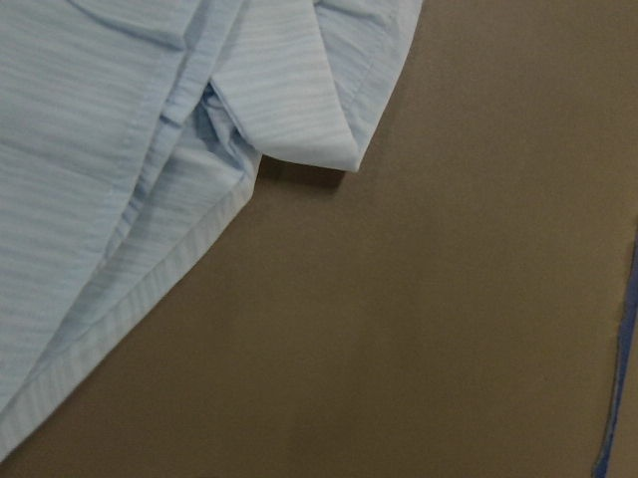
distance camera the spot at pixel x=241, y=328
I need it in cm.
About 17.2 centimetres.
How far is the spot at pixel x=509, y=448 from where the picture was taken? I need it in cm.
About 20.3 centimetres.
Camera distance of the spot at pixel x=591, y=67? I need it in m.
About 0.235 metres.
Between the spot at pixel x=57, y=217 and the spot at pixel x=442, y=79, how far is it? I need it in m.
About 0.164 metres.
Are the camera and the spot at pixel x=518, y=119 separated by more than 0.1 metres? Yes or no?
Yes.
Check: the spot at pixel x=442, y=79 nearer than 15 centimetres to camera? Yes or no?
No.
